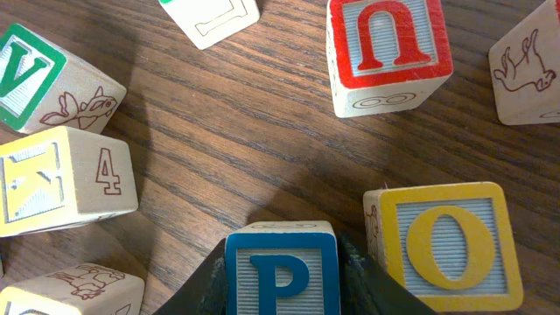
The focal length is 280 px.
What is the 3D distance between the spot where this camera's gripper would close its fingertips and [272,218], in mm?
16

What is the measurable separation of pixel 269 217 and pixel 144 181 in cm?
5.4

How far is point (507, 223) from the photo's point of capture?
67 mm

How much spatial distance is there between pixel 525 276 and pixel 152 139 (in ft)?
0.468

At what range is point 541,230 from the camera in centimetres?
9.2

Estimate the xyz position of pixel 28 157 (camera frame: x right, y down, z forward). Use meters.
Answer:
(-0.081, 0.000, 0.091)

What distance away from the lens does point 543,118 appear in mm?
88

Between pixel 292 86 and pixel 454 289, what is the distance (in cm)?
8.3

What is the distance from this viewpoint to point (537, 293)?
9.0 cm

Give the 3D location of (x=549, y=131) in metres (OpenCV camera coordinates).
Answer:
(0.092, -0.008, 0.095)

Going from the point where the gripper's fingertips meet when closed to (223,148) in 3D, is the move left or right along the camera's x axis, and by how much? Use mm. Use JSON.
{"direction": "left", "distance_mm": 21}

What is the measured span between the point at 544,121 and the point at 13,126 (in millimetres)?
174

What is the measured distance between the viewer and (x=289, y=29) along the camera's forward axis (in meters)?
0.115

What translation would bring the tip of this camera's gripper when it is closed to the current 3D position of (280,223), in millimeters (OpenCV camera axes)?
(1, -12, 2)

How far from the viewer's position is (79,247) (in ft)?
0.385

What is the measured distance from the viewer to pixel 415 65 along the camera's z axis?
0.076 metres

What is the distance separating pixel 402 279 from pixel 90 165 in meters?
0.101

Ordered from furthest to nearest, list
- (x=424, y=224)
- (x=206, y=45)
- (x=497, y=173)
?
1. (x=206, y=45)
2. (x=497, y=173)
3. (x=424, y=224)

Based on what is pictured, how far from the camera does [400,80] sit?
7.6cm

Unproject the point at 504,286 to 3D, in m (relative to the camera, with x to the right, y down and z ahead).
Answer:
(0.053, 0.030, 0.066)

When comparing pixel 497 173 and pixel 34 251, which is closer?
pixel 497 173

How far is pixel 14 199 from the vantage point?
90 millimetres

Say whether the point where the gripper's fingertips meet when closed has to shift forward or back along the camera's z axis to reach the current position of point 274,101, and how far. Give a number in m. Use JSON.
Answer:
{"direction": "forward", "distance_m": 0.017}

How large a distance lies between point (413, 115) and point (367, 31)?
3.9 centimetres

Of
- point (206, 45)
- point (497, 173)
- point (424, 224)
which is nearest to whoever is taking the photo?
point (424, 224)
